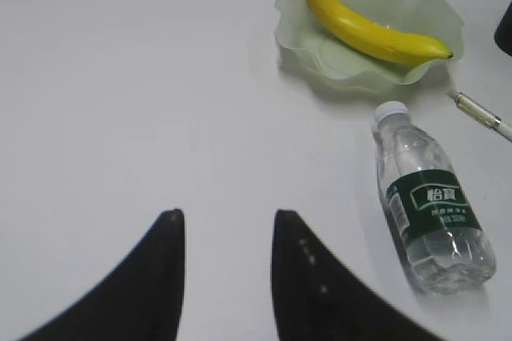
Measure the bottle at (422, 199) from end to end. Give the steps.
Physical size ≈ 17.5 cm
Endpoints: (377, 108), (466, 288)
Apparent size = √((466 - 377)² + (288 - 108)²) = 201 px
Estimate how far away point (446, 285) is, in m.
0.342
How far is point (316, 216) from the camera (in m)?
0.398
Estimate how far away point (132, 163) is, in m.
0.439
